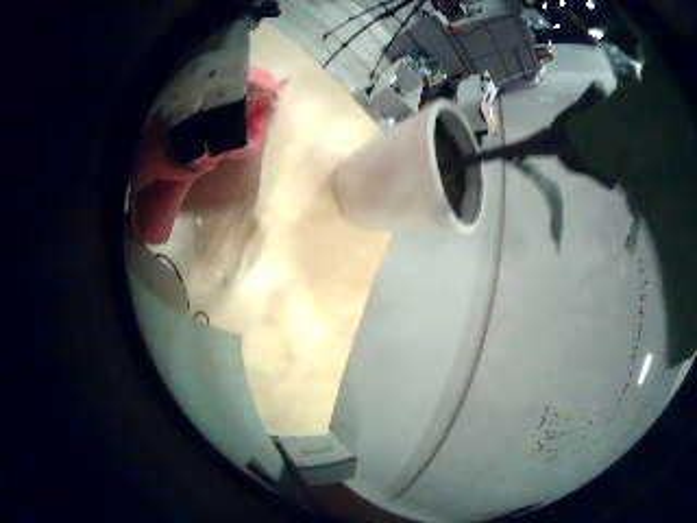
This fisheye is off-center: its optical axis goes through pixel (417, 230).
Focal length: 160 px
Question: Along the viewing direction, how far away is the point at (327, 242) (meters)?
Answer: Around 0.265 meters.

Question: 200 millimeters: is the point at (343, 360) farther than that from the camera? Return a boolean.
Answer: true

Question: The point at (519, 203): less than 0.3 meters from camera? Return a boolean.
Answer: false

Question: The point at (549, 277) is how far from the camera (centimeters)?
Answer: Roughly 49.0 centimeters from the viewpoint.

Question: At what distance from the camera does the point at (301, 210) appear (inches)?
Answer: 9.0 inches or so.

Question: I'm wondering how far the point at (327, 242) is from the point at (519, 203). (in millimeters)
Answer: I'd say 780 millimeters.

